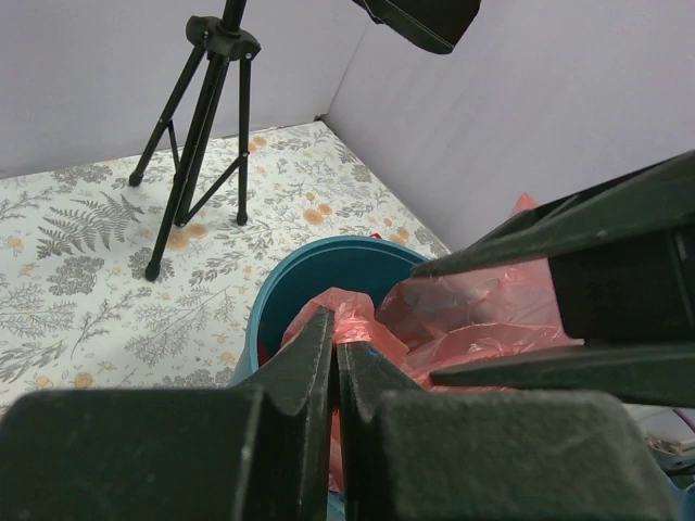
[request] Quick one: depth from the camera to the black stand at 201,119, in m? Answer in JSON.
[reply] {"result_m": 0.463}
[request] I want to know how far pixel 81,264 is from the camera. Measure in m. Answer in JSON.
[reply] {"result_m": 0.552}
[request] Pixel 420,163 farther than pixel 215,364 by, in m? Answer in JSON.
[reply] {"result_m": 0.394}
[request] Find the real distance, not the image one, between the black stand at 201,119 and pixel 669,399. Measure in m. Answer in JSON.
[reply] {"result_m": 0.464}
